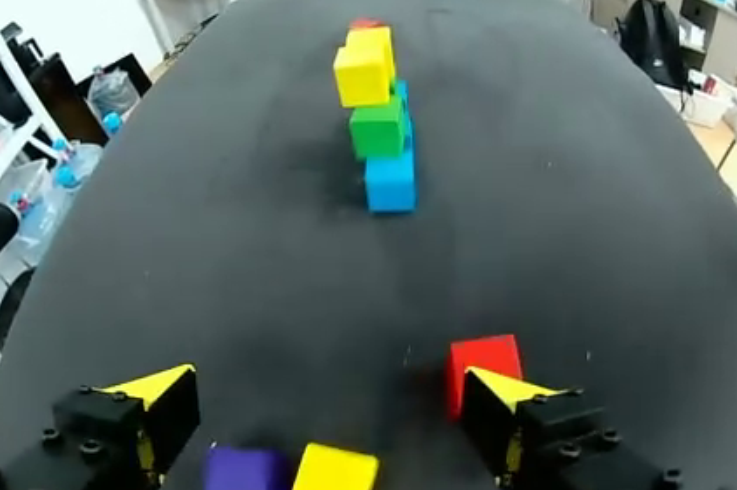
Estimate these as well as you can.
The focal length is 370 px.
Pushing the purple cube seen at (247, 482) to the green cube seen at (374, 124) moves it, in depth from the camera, farther
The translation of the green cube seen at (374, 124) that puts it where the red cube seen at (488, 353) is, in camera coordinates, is 0.044 metres to the right, 0.120 metres down and 0.064 metres back.
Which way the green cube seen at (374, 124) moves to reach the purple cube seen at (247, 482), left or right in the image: left.
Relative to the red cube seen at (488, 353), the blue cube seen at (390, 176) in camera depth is farther.
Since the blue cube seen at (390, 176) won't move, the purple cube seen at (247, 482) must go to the right in the image to meet it.
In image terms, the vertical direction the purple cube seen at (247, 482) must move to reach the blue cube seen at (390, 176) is up.
